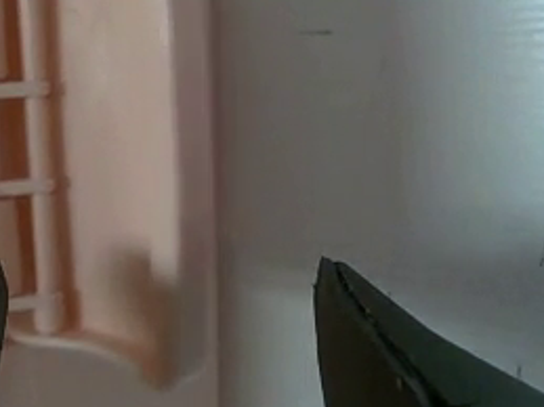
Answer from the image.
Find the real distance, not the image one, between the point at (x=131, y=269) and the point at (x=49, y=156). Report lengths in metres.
0.029 metres.
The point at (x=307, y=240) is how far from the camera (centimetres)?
25.0 centimetres.
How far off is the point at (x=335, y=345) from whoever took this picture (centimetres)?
13.4 centimetres.
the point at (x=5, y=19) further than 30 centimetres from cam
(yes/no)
No.
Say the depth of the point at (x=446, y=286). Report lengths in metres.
0.227 metres.
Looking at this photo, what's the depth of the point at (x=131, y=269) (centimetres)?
15.6 centimetres.
